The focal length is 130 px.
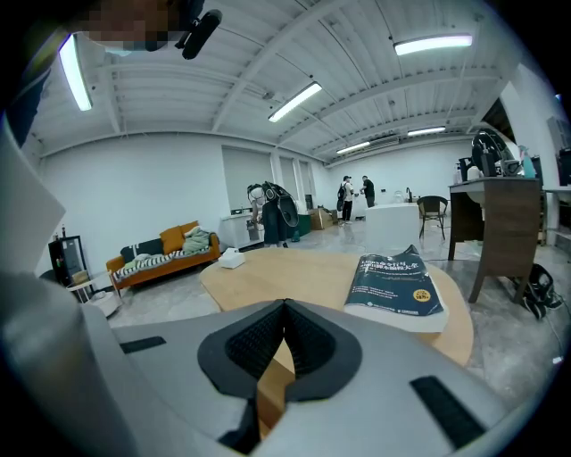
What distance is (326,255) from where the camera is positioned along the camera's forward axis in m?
0.584

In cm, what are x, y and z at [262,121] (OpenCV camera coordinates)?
(-52.9, -247.6, 252.5)

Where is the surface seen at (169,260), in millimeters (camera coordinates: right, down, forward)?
(-1577, 390, 1454)

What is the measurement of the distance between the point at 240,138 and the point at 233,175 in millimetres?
994

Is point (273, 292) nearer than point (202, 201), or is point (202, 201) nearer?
point (273, 292)

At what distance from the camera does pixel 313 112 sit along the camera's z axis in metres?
2.442

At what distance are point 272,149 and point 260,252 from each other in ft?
12.161

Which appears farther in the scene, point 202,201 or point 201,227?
point 202,201

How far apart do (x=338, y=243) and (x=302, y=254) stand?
1.901m

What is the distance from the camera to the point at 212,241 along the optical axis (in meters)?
1.910

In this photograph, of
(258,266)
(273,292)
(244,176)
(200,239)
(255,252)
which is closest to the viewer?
(273,292)

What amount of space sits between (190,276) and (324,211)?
3863mm

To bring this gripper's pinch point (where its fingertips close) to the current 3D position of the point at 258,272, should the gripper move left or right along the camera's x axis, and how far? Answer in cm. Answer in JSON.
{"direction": "left", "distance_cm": 10.5}

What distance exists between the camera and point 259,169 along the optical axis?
3.393m

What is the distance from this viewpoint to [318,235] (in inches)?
130.36

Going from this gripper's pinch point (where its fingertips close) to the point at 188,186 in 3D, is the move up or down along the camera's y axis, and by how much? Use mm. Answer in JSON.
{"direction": "up", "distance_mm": 902}

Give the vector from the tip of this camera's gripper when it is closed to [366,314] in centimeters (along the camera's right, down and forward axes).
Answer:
(13.8, 8.3, 7.4)

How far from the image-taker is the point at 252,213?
2630mm

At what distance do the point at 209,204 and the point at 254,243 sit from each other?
121.7 centimetres

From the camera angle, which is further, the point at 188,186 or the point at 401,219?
the point at 188,186

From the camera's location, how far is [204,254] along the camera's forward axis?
1800mm

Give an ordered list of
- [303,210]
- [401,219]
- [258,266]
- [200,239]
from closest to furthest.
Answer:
1. [258,266]
2. [401,219]
3. [200,239]
4. [303,210]

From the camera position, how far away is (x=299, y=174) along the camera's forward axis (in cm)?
433.0

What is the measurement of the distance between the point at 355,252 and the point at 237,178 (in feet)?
9.574

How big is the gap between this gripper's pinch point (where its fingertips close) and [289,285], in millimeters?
310

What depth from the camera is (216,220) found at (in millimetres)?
2573

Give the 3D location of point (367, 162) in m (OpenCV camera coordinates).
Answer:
(2.972, -2.512, 4.191)
